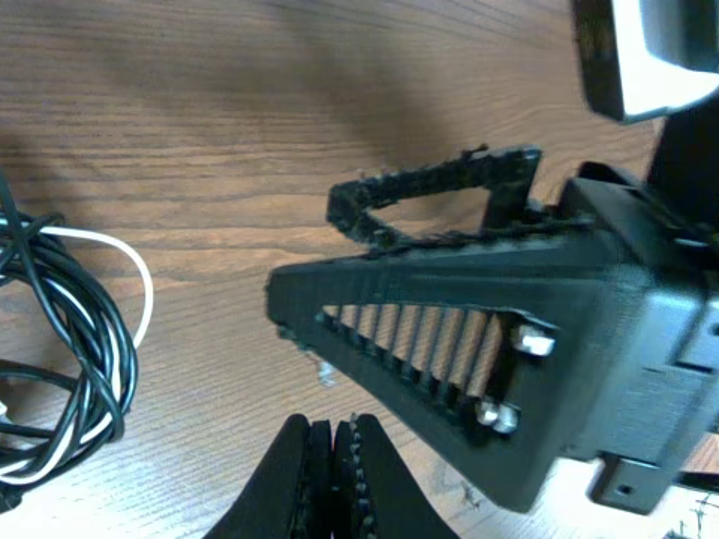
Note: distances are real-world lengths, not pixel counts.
<question>how far apart the spot at (310, 225) and the spot at (50, 277)</question>
<answer>The straight-line distance between the spot at (310, 225) and the spot at (50, 277) is 209 millimeters.</answer>
<question>Not the pixel distance, the real one: how far is the spot at (189, 294) from the spot at (294, 430)?</question>
<answer>The straight-line distance between the spot at (189, 294) and the spot at (294, 430) is 251 millimeters.</answer>
<question>Is the separation between the spot at (50, 277) and the camera under 400 millimeters? True or false?</question>
<answer>True.</answer>
<question>how far apart the spot at (116, 491) and the spot at (448, 163)</question>
<answer>The segment joining the spot at (116, 491) and the spot at (448, 163) has a length of 260 millimeters.</answer>
<question>Quick one: depth of the spot at (294, 430)?</question>
<answer>Seen from the camera, the spot at (294, 430) lies at a depth of 83 millimeters.</answer>
<question>Depth estimate for the spot at (189, 294), please.</question>
<answer>The distance between the lens and the spot at (189, 294) is 312 millimeters.</answer>
<question>whether the spot at (448, 163) is farther from the viewer than the spot at (310, 225)
True or false?</question>
<answer>False.</answer>
